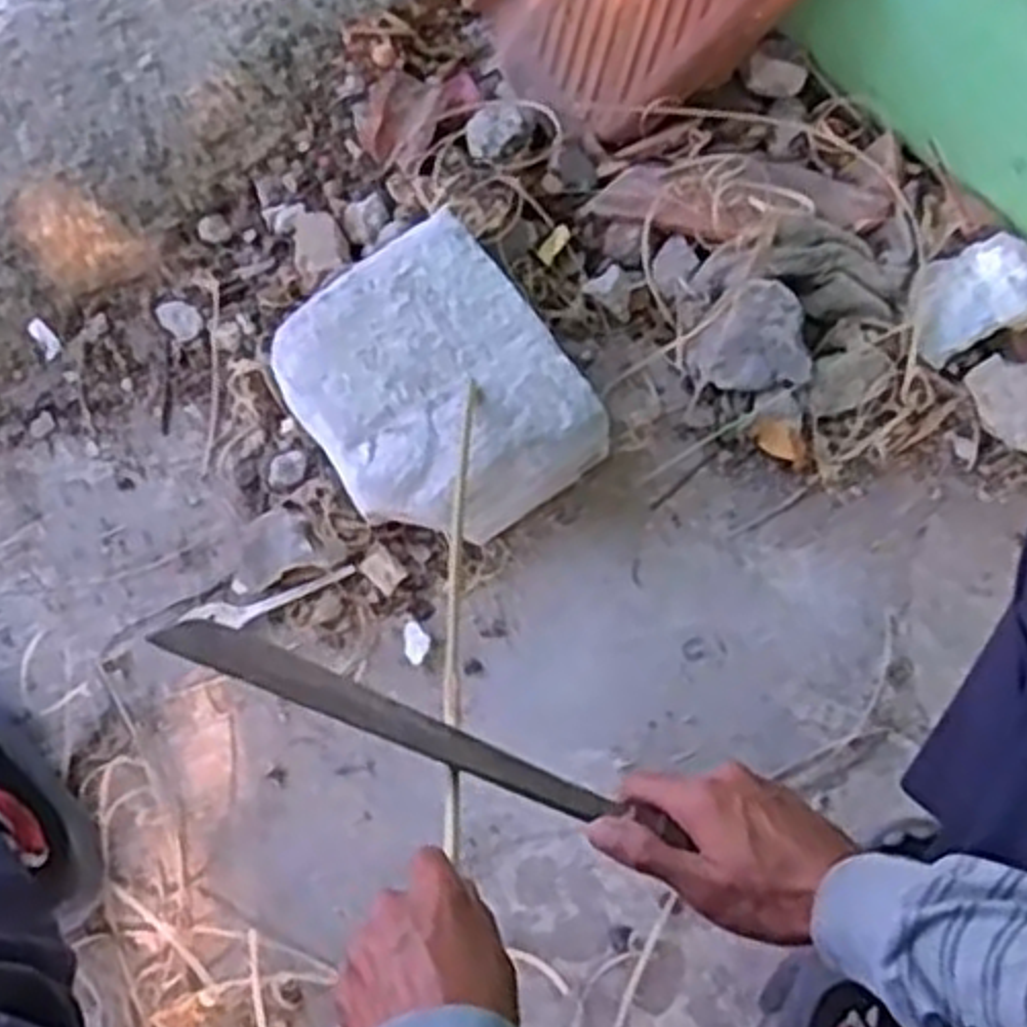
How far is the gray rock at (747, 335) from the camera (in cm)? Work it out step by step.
Endpoints: (684, 356), (810, 356)
Real size ≈ 10.2 cm
Apparent size = 810 - 684 = 126 px
Focal length ≈ 1240 px
Depth = focal length × real size / apparent size = 1240 × 10.2 / 126 = 100.4 cm
